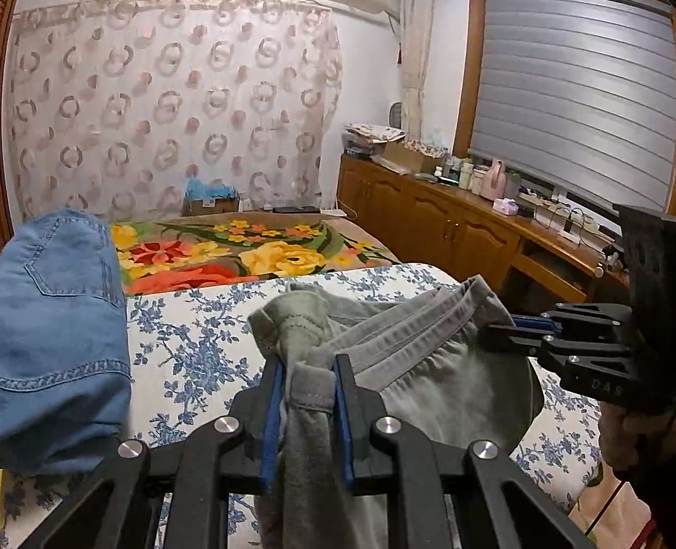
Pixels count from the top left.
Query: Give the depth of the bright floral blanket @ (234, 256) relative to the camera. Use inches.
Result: Approximately 43.0 inches.
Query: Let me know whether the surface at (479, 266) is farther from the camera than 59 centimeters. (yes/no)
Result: yes
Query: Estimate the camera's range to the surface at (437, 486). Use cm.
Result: 5.4 centimeters or so.
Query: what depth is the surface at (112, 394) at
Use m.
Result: The surface at (112, 394) sits about 0.175 meters away.
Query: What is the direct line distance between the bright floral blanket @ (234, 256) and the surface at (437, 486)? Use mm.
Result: Around 1114 millimeters.
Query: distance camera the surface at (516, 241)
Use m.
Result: Roughly 1.274 meters.
